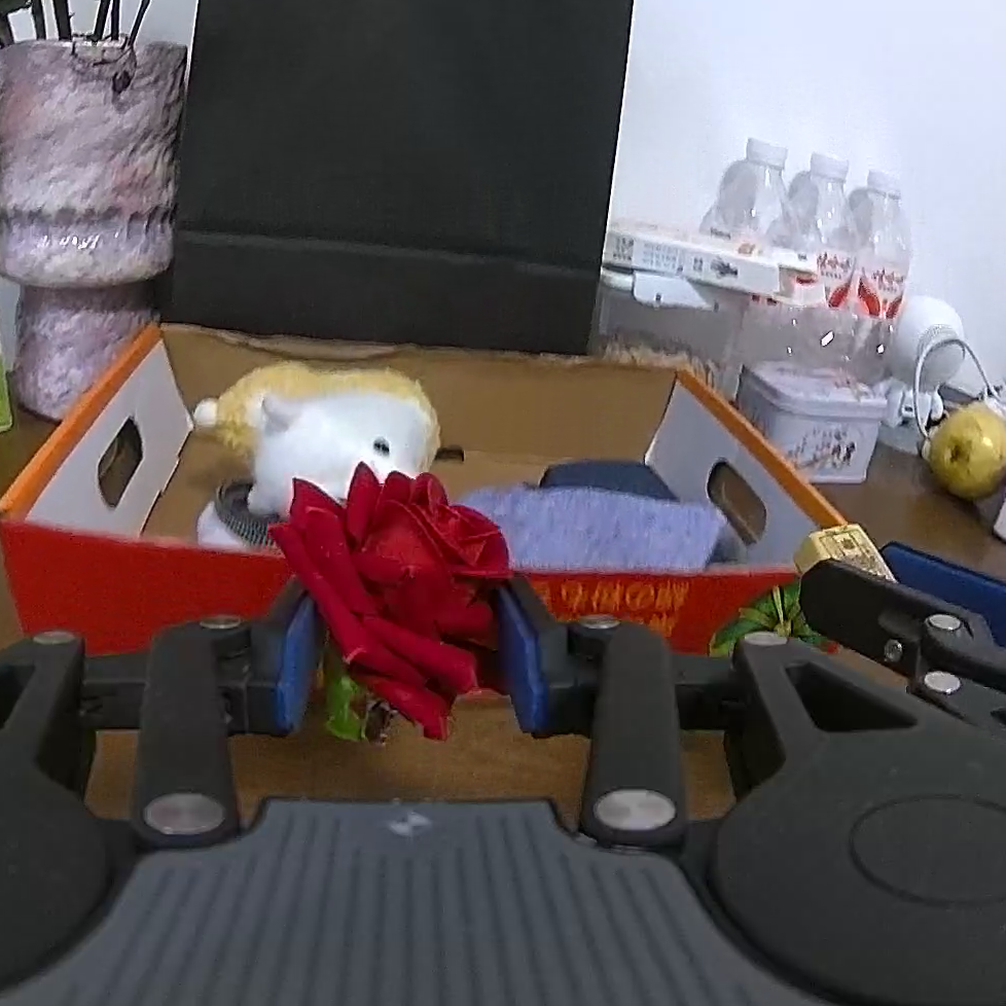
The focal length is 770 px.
**Question:** If a depth map placed the plush toy at the distance where the red rose @ (x=401, y=567) really is, would the mapped distance for the plush toy be too high or too low?
**Answer:** Too low

**Question:** If the robot shifts sideways to the camera's left, does it go toward or away from the plush toy?
**Answer:** Toward

